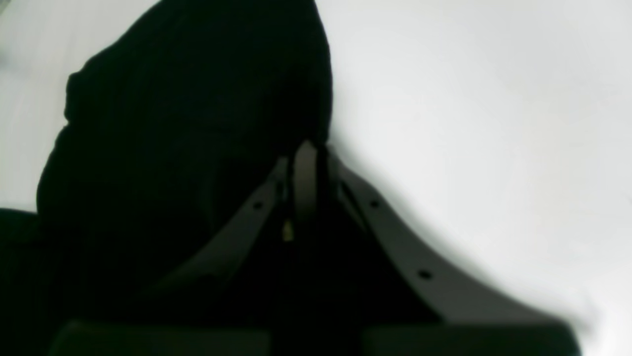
(1) What distance is pixel x=462, y=340 from the camera at? Round it. Tell me briefly.
Solution: From the viewpoint of this photo, pixel x=462, y=340 is 0.04 m away.
